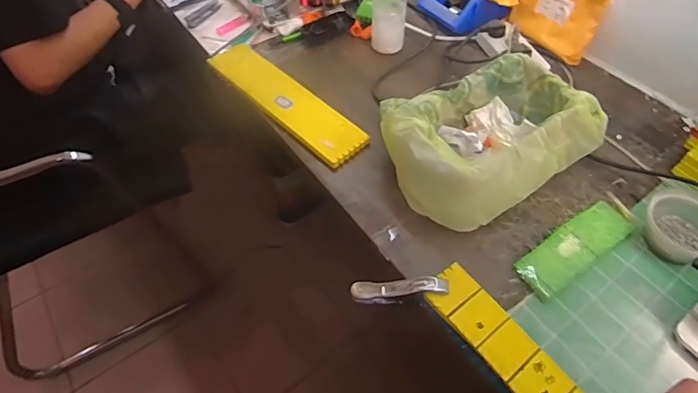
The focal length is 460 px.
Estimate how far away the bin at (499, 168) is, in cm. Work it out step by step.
Endpoints: (397, 180), (600, 103)
Real size ~ 31.8 cm
Size in the image = sqrt((600 - 397)**2 + (180 - 103)**2) = 217 px
Depth = focal length * real size / size in the image = 460 * 31.8 / 217 = 67.4 cm
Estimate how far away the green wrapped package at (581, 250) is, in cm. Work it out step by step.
Endpoints: (527, 284), (618, 211)
Real size ~ 15.3 cm
Size in the image = sqrt((618 - 527)**2 + (284 - 211)**2) = 117 px
Depth = focal length * real size / size in the image = 460 * 15.3 / 117 = 60.2 cm
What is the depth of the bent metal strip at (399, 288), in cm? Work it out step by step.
Endpoints: (350, 294), (449, 287)
Real size ~ 12.0 cm
Size in the image = sqrt((449 - 350)**2 + (294 - 287)**2) = 99 px
Depth = focal length * real size / size in the image = 460 * 12.0 / 99 = 55.8 cm
